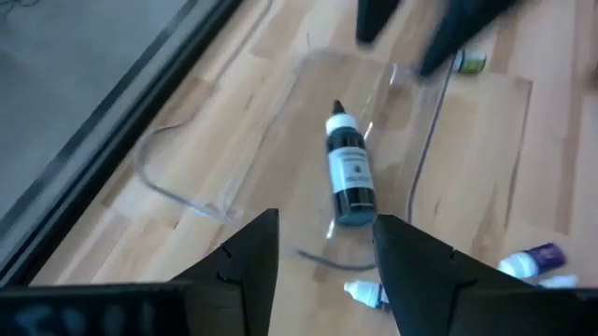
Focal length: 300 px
[request] Is a leftward sweep from the image centre the one that risks meeting the small bottle at (x=536, y=260)?
[reply] No
[request] Going from the bottom of the image toward the top, which do you get to later: the small bottle at (x=536, y=260) or the white cap at (x=341, y=120)?
[reply] The white cap
[request] If the gripper drifted off the white cap at (x=341, y=120) and ended up over the small bottle at (x=536, y=260), which way did it drift, left or right?
[reply] Right
